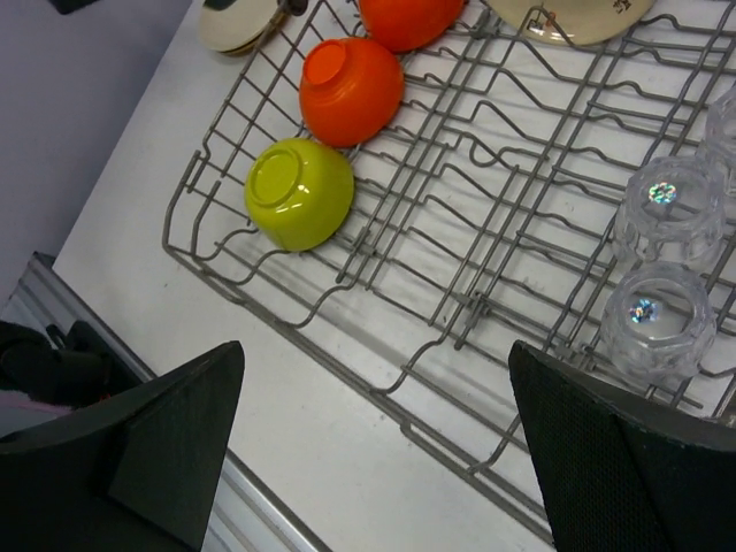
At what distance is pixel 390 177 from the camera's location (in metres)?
0.429

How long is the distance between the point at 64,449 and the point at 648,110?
39.7 cm

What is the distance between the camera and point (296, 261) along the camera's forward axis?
458 mm

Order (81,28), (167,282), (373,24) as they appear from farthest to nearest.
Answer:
(81,28) > (167,282) > (373,24)

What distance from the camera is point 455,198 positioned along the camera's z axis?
393mm

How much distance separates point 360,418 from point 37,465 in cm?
33.9

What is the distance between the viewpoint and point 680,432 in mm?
72

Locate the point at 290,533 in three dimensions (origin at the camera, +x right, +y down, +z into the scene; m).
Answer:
(-0.075, 0.215, 0.386)

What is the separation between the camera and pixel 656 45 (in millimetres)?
340

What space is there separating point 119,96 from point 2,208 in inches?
9.22

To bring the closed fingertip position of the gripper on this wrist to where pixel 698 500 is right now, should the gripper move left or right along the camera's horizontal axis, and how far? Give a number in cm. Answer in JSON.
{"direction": "right", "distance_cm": 4.4}

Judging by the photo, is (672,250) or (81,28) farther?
(81,28)

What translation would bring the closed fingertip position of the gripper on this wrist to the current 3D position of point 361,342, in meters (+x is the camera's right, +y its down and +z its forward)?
(-0.012, 0.034, 0.253)

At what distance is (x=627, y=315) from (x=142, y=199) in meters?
0.598

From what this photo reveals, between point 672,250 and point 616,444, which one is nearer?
point 616,444

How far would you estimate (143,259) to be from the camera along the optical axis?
1.892ft

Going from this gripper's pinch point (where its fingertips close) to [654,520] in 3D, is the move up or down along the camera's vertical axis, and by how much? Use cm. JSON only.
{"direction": "down", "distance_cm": 1.9}

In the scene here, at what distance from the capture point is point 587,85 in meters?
0.362

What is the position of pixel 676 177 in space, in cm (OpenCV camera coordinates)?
(16.5, -5.8, 24.6)

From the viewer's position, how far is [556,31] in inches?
14.83

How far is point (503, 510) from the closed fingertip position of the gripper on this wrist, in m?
0.220

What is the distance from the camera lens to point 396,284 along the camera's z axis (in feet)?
1.311

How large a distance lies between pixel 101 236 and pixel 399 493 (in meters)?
0.545

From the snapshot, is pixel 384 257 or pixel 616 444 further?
pixel 384 257

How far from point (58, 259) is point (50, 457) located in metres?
0.749

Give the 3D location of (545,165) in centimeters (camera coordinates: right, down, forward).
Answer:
(13.6, -9.5, 36.2)

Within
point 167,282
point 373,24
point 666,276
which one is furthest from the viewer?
point 167,282
